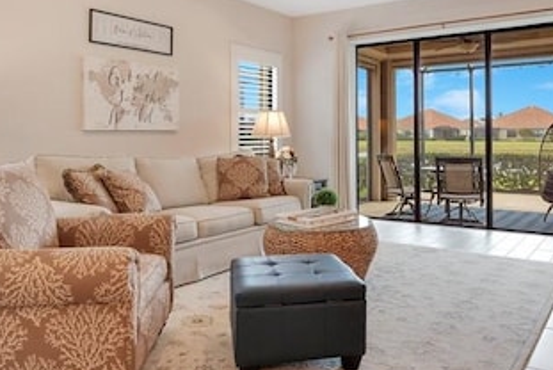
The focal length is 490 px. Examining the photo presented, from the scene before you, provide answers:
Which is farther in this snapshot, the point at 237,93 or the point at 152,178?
the point at 237,93

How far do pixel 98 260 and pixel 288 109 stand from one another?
4833mm

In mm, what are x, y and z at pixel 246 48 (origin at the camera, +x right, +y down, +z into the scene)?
(-335, -1631, 5746)

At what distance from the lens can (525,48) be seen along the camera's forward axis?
5383 millimetres

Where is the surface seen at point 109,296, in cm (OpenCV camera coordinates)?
(-60, 40, 190)

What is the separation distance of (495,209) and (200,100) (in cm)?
428

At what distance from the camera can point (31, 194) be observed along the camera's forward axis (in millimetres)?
2375

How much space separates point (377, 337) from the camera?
2.64 meters

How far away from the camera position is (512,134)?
5594mm

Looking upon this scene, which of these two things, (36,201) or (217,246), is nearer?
(36,201)

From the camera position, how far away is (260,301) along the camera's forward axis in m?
2.16

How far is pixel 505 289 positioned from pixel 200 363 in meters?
2.18

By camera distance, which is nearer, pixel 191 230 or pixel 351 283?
pixel 351 283

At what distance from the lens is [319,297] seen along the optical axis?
85.6 inches

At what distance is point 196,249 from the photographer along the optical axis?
3.75m

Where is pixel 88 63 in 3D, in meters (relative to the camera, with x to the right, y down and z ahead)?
(-1.57, -1.05, 4.24)

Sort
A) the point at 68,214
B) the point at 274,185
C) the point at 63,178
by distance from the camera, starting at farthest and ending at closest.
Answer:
the point at 274,185
the point at 63,178
the point at 68,214

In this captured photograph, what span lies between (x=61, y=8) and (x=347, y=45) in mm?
3324

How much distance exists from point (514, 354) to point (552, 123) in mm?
4028

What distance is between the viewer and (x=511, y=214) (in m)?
6.34

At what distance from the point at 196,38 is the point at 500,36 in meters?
3.47

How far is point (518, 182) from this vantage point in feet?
19.4

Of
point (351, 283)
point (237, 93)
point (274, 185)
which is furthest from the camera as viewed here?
point (237, 93)
